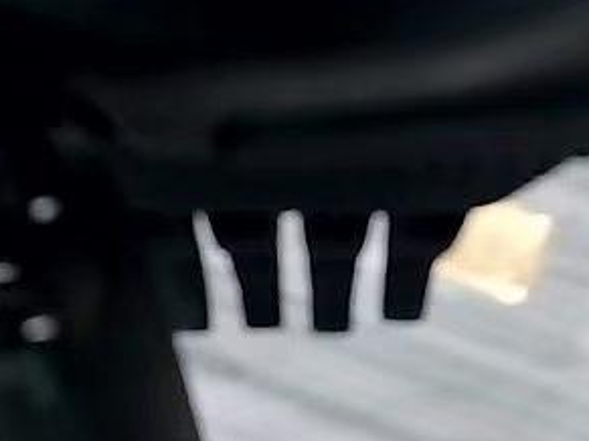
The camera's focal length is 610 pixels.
Operator: Which lies at the greater depth: the spot at pixel <284, 403> or the spot at pixel <256, 112>?
Robot: spot at pixel <284, 403>
Operator: depth check: the spot at pixel <67, 326> vs the spot at pixel <375, 369>, which is farther
Robot: spot at pixel <375, 369>
Operator: If I'm looking through this camera, how far away is the spot at pixel <183, 148> (m)? Round it. Leave out the unit.
Robot: 0.07
Operator: What's the depth of the spot at pixel <436, 138> in this frame (m)? Round it. Leave out the unit.
Robot: 0.06
Operator: how far away is the spot at pixel <375, 369> from the spot at pixel <67, 326>
(Unit: m) Round it. Leave out the unit.
Robot: 0.57
Operator: How much is the distance from the spot at pixel <256, 112> to the spot at pixel <35, 310> (m)? Round it. Leave out the unit.
Robot: 0.03
Operator: What's the camera depth reading for the spot at pixel <35, 310> (m)? Round it. Leave out the unit.
Robot: 0.07
Operator: Checking: how far is the spot at pixel <284, 403> from the spot at pixel <183, 148> (m)? Round it. Leave out the unit.
Robot: 0.56
